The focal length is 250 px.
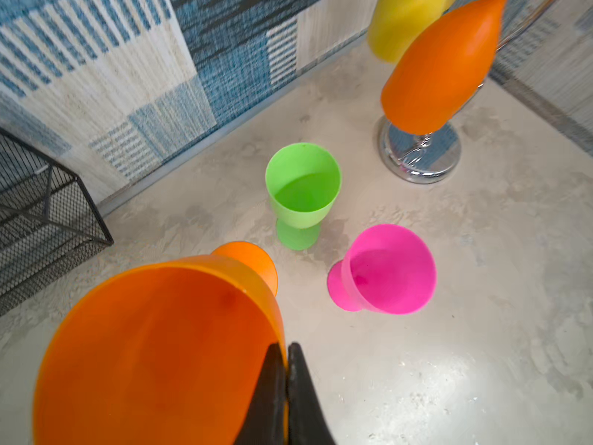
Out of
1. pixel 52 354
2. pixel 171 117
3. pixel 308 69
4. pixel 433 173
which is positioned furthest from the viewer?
pixel 308 69

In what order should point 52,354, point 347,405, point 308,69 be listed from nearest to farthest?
point 52,354
point 347,405
point 308,69

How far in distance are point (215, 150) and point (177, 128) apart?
0.242ft

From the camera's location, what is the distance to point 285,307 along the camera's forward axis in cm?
39.1

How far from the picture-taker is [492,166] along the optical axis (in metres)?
0.48

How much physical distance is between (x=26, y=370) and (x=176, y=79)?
18.30 inches

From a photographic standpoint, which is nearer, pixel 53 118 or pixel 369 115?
pixel 53 118

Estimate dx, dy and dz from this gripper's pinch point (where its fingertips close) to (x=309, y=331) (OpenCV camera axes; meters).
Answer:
(0.022, 0.106, 0.286)

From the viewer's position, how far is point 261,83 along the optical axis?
50.8 centimetres

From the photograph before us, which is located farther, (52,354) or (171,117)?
(171,117)

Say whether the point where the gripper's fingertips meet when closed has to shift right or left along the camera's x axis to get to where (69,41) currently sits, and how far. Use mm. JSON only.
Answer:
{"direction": "left", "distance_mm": 252}

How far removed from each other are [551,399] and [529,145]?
405mm

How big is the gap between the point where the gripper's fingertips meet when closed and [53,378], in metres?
0.08

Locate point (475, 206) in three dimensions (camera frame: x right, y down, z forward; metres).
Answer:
(0.317, -0.028, 0.457)

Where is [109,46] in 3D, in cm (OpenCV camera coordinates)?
(-23.2, -20.4, 29.3)

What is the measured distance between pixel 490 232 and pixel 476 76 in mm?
302

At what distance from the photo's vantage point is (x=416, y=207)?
45.3cm

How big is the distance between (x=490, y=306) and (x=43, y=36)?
0.67 metres

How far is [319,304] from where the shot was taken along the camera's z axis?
15.54 inches

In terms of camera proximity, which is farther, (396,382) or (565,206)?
(565,206)

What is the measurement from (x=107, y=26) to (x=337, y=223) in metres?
0.40

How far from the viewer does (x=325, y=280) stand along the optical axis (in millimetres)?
406

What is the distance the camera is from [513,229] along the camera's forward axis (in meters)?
0.45

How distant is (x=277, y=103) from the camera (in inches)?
20.10

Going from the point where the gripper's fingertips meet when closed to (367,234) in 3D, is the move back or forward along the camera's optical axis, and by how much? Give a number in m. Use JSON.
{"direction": "forward", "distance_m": 0.174}

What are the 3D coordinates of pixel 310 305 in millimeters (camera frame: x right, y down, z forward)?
(20, 120, 394)

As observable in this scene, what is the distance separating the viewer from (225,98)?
1.548ft
